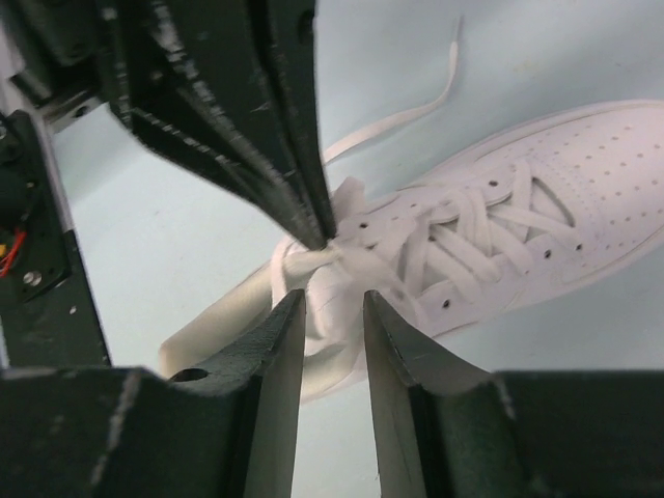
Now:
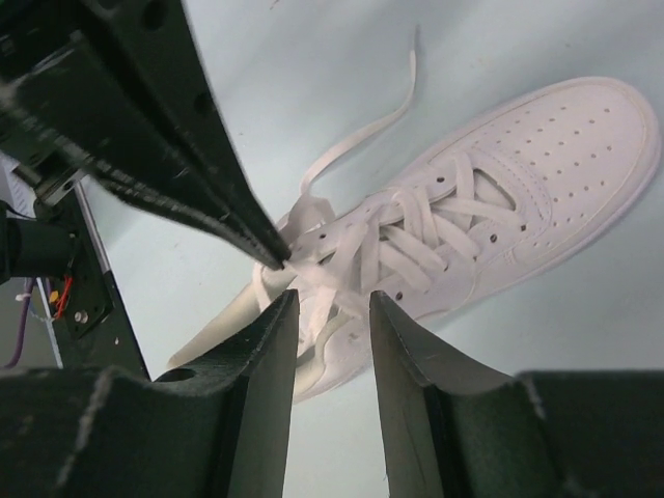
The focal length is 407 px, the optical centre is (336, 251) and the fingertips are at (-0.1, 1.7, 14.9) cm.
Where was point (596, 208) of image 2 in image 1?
[648, 236]
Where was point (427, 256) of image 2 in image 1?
[483, 265]
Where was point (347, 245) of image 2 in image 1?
[391, 240]
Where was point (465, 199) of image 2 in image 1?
[520, 208]
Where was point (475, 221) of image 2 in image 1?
[533, 233]
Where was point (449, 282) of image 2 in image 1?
[495, 294]
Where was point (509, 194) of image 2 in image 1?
[569, 210]
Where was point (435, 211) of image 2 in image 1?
[489, 216]
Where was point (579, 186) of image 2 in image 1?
[637, 211]
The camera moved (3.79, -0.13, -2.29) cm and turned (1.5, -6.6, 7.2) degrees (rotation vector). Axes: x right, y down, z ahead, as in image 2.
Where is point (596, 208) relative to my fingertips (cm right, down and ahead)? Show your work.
Match in image 1: (648, 236)
Lens distortion: small
Without the rotation = (648, 236) rotated by (-1.5, 6.6, -7.2) degrees = (725, 200)
Shift in x = 725 - 596 = 129 px
Pixels from centre = 725 - 336 = 389 px
Depth = (focal length × move right - pixels from centre × move ahead) / shift = (407 × 3.79 - 389 × (-2.29)) / 129 = (1542.53 - (-890.81)) / 129 = 2433.34 / 129 = 18.9 cm
Right of the camera = (x - centre x) × depth / focal length = (596 - 336) × 18.9 / 407 = 12.1 cm
Down from the camera = (y - centre y) × depth / focal length = (208 - 251) × 18.9 / 407 = -2.0 cm
Offset = (right, down, depth) - fingertips = (12.1, -2.0, 18.9) - (-0.1, 1.7, 14.9) = (12.2, -3.7, 4.0) cm
Would the fingertips close on that exact spot? no
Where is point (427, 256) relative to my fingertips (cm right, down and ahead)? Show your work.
Match in image 1: (483, 265)
Lens distortion: small
Without the rotation = (483, 265) rotated by (-1.5, 6.6, -7.2) degrees = (540, 254)
Shift in x = 540 - 427 = 113 px
Pixels from centre = 540 - 336 = 204 px
Depth = (focal length × move right - pixels from centre × move ahead) / shift = (407 × 3.79 - 204 × (-2.29)) / 113 = (1542.53 - (-467.16)) / 113 = 2009.69 / 113 = 17.8 cm
Right of the camera = (x - centre x) × depth / focal length = (427 - 336) × 17.8 / 407 = 4.0 cm
Down from the camera = (y - centre y) × depth / focal length = (256 - 251) × 17.8 / 407 = 0.2 cm
Offset = (right, down, depth) - fingertips = (4.0, 0.2, 17.8) - (-0.1, 1.7, 14.9) = (4.1, -1.5, 2.9) cm
Would the fingertips close on that exact spot? no
